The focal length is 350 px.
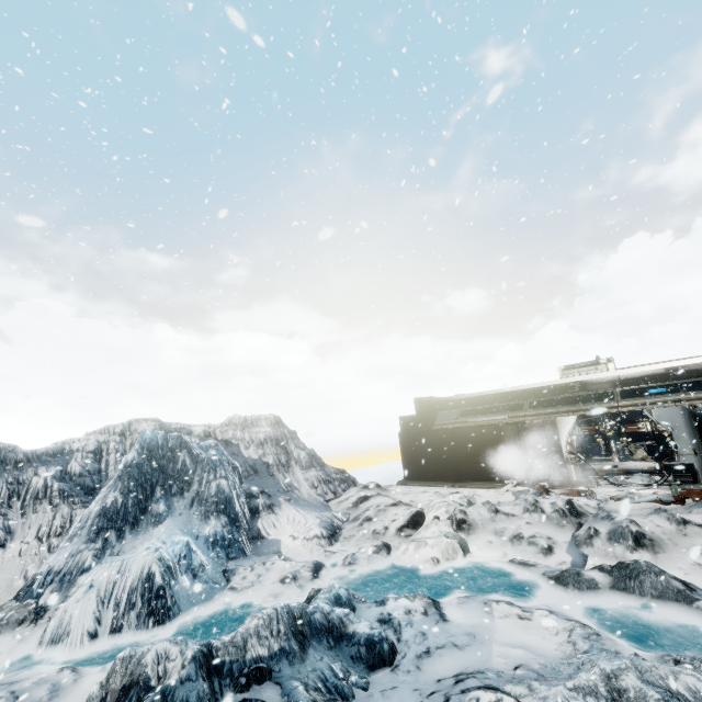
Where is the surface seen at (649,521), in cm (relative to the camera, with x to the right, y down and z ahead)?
(837, 478, 983)

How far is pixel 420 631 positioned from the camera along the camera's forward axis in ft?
23.0

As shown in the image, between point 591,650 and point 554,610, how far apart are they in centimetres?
160

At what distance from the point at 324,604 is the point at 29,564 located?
38.9 ft

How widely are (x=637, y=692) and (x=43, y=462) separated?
67.1 feet

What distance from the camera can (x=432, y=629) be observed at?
7.12 meters

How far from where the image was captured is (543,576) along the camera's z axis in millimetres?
9055

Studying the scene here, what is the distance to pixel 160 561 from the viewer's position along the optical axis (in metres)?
9.73

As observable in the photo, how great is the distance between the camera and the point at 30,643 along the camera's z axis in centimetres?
848

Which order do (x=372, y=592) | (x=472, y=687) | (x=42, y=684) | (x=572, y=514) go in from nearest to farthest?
(x=472, y=687) → (x=42, y=684) → (x=372, y=592) → (x=572, y=514)

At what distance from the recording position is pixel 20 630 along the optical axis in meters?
8.95

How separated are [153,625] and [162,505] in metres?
5.84

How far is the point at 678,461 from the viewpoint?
39.4ft

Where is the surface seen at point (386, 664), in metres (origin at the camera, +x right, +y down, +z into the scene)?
(0.63, 5.54, 6.21)

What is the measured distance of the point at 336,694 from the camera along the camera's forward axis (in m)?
5.38

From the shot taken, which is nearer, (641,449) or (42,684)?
(42,684)

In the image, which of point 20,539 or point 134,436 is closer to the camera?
point 20,539

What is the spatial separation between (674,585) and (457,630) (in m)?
4.83

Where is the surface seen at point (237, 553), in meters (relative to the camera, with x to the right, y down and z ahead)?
(-4.06, 7.23, 12.54)

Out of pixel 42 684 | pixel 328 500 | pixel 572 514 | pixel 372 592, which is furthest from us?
pixel 328 500

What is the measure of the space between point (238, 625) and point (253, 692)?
4.31 meters

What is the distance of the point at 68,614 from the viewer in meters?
8.55

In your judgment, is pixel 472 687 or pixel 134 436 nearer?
pixel 472 687
